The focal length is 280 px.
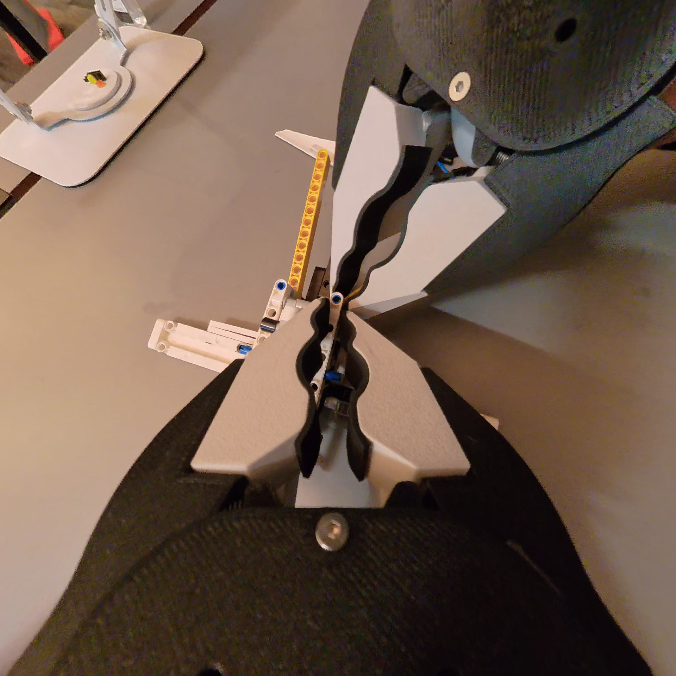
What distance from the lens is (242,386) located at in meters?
0.086

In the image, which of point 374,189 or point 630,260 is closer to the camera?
point 374,189

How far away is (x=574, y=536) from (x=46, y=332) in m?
0.383

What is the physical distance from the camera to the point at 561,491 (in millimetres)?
149

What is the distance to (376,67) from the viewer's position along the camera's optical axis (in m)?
0.094

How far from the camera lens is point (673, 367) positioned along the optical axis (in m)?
0.160

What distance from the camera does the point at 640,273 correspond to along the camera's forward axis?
0.584ft

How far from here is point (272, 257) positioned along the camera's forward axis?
0.732 feet

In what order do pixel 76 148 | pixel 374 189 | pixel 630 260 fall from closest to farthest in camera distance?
pixel 374 189 → pixel 630 260 → pixel 76 148

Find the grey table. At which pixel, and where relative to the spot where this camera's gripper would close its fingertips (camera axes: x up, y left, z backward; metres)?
(110, 256), offset (0.057, 0.199, -0.095)

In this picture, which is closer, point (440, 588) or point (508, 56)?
point (440, 588)

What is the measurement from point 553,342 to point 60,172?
462 millimetres

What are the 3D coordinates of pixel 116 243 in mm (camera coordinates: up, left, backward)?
(84, 197, -252)

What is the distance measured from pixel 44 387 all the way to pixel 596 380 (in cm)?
37.6

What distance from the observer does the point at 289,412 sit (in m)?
0.078

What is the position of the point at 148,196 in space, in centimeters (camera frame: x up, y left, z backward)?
(13.2, 17.6, -26.4)

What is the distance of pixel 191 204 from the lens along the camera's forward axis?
0.830 feet

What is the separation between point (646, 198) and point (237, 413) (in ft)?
0.943

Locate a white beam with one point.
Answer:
[335,303]

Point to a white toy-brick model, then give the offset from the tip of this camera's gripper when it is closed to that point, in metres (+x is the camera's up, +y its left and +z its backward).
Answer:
(205, 340), offset (-0.016, 0.093, -0.046)
